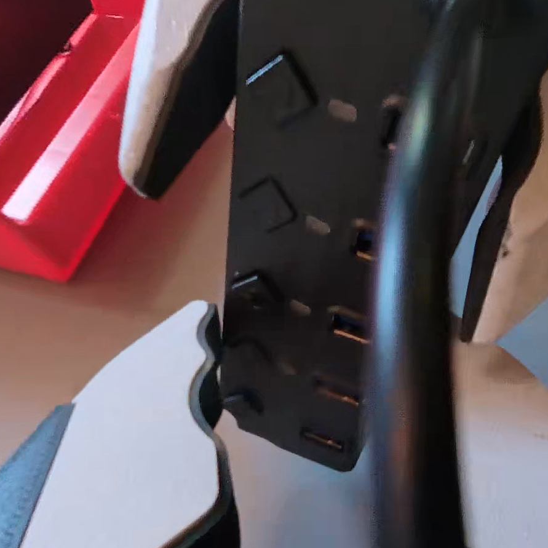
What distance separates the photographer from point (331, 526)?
15.9 cm

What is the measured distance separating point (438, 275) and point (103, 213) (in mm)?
203

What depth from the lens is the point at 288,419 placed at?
0.438 feet

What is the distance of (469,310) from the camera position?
8.6cm

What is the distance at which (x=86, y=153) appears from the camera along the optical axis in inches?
8.28

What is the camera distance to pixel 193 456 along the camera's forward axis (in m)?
0.079

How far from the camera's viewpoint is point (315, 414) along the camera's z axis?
0.128 m

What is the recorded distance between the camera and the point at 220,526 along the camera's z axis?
2.67 inches

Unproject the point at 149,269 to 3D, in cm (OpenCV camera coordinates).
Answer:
(-5.6, 0.1, 23.5)

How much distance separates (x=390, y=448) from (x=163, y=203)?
225 millimetres

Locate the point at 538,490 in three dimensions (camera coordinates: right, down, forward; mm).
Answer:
(40, 33, 68)

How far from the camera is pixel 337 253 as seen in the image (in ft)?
0.334

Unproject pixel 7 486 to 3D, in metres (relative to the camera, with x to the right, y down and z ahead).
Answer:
(-0.040, 0.033, 0.075)

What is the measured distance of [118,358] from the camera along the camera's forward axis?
105 mm
